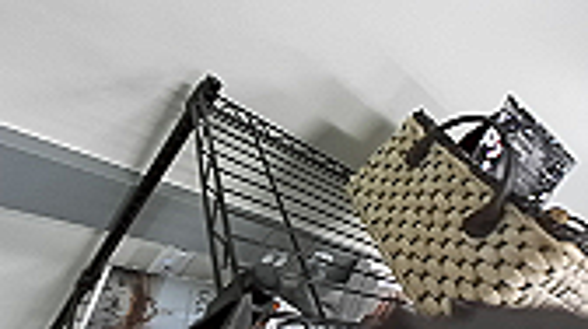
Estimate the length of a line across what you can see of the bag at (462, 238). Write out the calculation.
True span ~ 15.0 cm
Edges: (400, 280), (514, 204)
Span in the image = sqrt((514 - 400)**2 + (280 - 204)**2) = 137 px
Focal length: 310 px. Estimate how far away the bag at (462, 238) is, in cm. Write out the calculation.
Depth = focal length * true span / span in the image = 310 * 15.0 / 137 = 33.9 cm
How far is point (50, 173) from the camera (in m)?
0.483
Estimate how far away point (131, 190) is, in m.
0.541
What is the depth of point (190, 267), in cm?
75.3
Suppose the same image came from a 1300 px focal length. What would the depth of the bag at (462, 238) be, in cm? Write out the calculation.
Depth = focal length * true span / span in the image = 1300 * 15.0 / 137 = 142.3 cm
